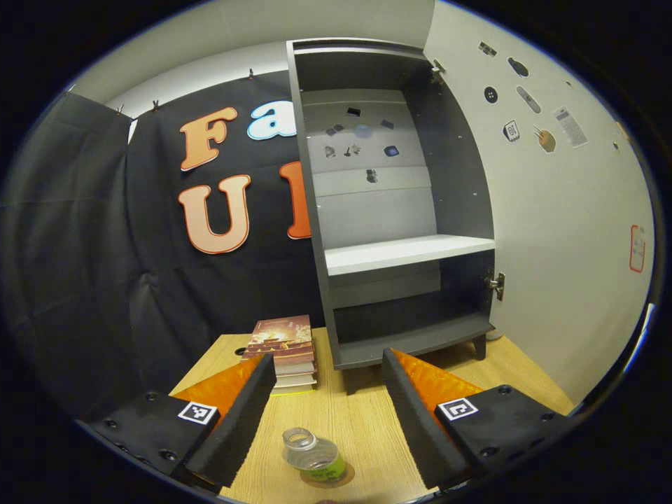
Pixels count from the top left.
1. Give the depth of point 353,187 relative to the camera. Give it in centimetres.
Its depth is about 60.9 cm.
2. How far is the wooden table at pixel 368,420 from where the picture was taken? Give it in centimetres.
Estimated at 31.7 cm.
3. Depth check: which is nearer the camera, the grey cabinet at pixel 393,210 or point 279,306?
It looks like the grey cabinet at pixel 393,210 is nearer.
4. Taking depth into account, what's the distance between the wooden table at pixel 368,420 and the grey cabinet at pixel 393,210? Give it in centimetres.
Best guess: 60.6 cm.
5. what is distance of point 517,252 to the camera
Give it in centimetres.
30.4 cm, roughly.
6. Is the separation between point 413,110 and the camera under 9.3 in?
No.
